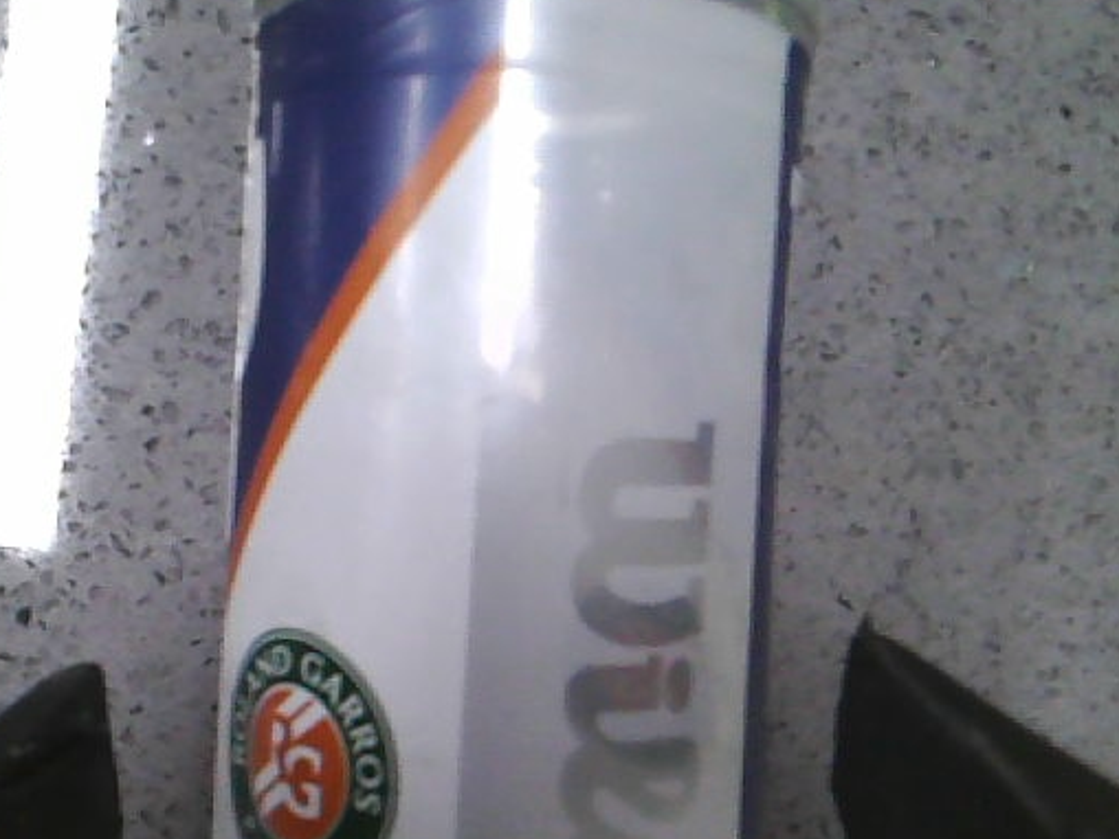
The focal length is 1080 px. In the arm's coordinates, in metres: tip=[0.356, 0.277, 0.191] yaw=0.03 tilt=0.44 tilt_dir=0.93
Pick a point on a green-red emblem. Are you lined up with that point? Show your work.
Green-red emblem: pixel (313, 767)
Going straight down, the gripper lands at: (484, 730)
Offset right in the image ≈ -0.020 m
Offset up in the image ≈ 0.002 m
Image right, in the arm's axes = (cos(yaw), sin(yaw)) = (cos(0.03), sin(0.03)) = (1.000, 0.030)
Image up, in the arm's axes = (-sin(yaw), cos(yaw)) = (-0.030, 1.000)
Move = offset right * image right + offset up * image up = -0.020 * (1.000, 0.030) + 0.002 * (-0.030, 1.000) = (-0.020, 0.001) m
New position = tip + move = (0.356, 0.277) + (-0.020, 0.001) = (0.336, 0.278) m
Distance to move = sqrt((-0.020)^2 + 0.001^2) = 0.02002 m
Lined up (within 0.02 m)? 0.02002 >= 0.02, so no
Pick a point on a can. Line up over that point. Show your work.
Can: pixel (506, 370)
Going straight down, the gripper lands at: (484, 730)
Offset right in the image ≈ -0.003 m
Offset up in the image ≈ 0.038 m
Image right, in the arm's axes = (cos(yaw), sin(yaw)) = (cos(0.03), sin(0.03)) = (1.000, 0.030)
Image up, in the arm's axes = (-sin(yaw), cos(yaw)) = (-0.030, 1.000)
Move = offset right * image right + offset up * image up = -0.003 * (1.000, 0.030) + 0.038 * (-0.030, 1.000) = (-0.004, 0.038) m
New position = tip + move = (0.356, 0.277) + (-0.004, 0.038) = (0.352, 0.315) m
Distance to move = sqrt((-0.004)^2 + 0.038^2) = 0.038 m
Lined up before the move (within 0.02 m)? 0.038 >= 0.02, so no
